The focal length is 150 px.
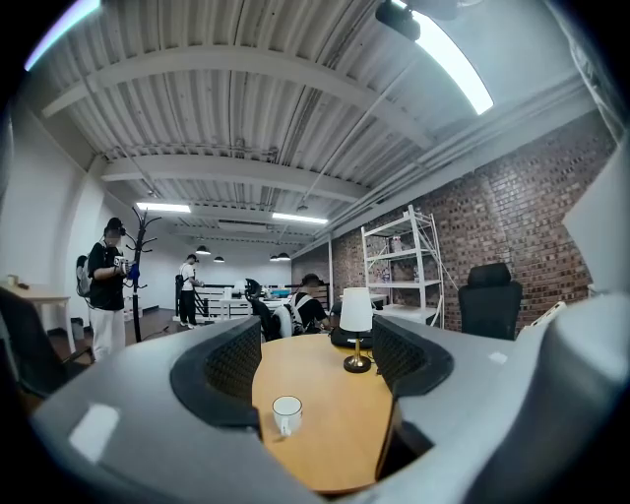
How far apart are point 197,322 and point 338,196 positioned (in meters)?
4.23

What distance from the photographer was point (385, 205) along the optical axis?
269.5 cm

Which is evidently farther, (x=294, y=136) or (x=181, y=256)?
(x=181, y=256)

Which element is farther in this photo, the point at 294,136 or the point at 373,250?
the point at 373,250

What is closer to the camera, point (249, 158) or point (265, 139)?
point (265, 139)

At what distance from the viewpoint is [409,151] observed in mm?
1786

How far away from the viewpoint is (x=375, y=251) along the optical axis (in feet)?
9.56

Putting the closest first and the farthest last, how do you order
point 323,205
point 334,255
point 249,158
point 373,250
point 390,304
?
point 249,158
point 390,304
point 373,250
point 323,205
point 334,255

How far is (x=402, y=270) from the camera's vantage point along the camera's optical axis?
7.459 ft

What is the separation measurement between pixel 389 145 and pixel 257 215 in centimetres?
337.6

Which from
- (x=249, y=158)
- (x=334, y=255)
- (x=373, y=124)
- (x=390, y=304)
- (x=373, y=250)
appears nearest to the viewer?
(x=373, y=124)

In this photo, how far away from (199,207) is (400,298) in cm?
491.4

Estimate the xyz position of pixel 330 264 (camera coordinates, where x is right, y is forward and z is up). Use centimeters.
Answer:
(42.1, 435.7, -45.6)

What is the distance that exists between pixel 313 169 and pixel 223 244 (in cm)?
371.7

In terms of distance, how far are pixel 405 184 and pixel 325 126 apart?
1474mm

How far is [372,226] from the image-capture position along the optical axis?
301.2 cm

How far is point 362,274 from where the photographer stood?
3.22 meters

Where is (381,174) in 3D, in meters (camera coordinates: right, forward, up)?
(1.193, 2.413, 1.359)

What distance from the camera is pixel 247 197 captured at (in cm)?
303.0

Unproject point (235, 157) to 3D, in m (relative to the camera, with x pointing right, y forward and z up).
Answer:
(-1.211, 1.869, 1.376)

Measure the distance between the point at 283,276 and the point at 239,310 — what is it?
1765 mm

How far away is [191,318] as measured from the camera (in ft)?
8.51

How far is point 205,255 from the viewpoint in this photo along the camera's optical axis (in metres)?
4.11
